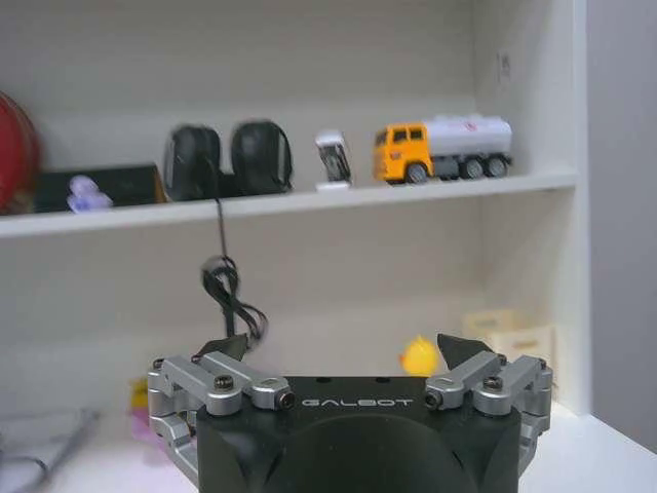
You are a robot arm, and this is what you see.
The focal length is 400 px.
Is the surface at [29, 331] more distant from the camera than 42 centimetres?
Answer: Yes
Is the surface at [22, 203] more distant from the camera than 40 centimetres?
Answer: Yes
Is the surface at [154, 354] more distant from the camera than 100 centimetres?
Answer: No
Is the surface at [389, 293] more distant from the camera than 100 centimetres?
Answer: No
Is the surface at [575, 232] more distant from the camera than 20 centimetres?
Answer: Yes
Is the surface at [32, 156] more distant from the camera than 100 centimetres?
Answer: No
